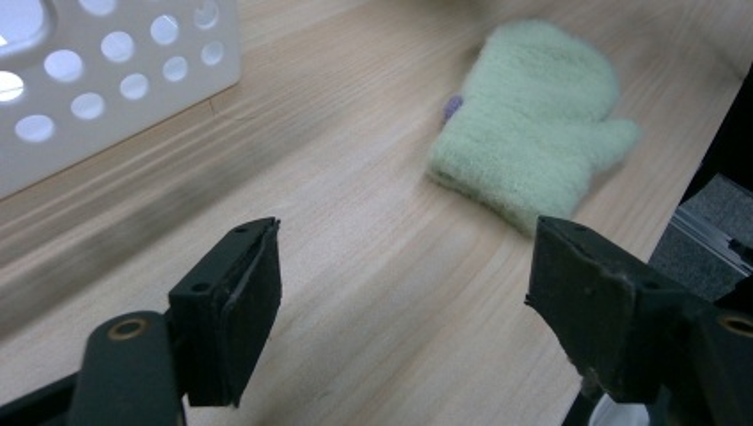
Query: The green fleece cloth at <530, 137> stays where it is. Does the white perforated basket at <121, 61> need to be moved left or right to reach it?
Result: right
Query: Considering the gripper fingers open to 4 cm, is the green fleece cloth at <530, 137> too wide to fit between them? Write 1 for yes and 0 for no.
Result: 1
